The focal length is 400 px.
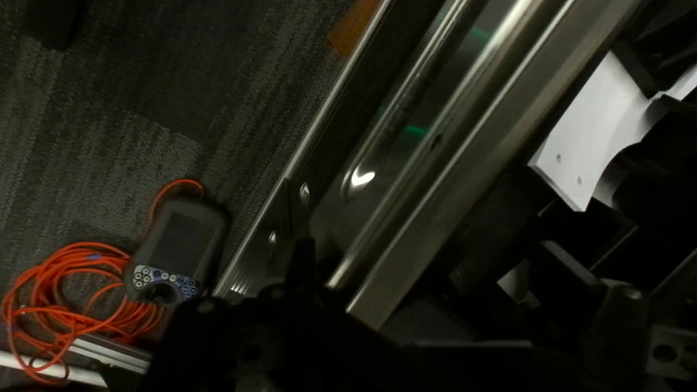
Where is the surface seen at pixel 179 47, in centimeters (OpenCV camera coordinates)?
(-33.7, -29.8, 78.7)

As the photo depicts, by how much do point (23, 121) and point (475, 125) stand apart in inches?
38.42

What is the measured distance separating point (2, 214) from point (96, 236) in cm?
18.6

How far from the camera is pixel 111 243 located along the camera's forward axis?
0.959m

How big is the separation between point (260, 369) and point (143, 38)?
32.87 inches

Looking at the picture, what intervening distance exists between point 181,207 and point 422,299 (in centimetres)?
80.7

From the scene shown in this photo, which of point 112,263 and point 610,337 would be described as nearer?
point 610,337

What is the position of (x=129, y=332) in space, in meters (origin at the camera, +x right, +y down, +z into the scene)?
(-0.572, 0.347, 1.034)

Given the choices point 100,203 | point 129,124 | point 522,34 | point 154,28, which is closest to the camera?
point 522,34

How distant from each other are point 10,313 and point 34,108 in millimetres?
530

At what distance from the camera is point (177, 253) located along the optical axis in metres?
0.932

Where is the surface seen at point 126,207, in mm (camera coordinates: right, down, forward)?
(-519, 20, 924)

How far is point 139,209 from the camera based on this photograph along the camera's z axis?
933 mm

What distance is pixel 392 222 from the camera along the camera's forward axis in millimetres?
140

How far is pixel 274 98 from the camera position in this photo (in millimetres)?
866

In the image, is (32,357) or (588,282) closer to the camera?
(588,282)

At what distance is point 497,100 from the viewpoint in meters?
0.128

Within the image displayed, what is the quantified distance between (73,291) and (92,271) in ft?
0.283

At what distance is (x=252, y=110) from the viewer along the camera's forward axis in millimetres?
871

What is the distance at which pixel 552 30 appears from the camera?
12.2 cm

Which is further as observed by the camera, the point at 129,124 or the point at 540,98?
the point at 129,124

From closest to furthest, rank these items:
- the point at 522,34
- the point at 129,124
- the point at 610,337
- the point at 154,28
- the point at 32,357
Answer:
the point at 610,337
the point at 522,34
the point at 154,28
the point at 129,124
the point at 32,357

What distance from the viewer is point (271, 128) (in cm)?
89.9
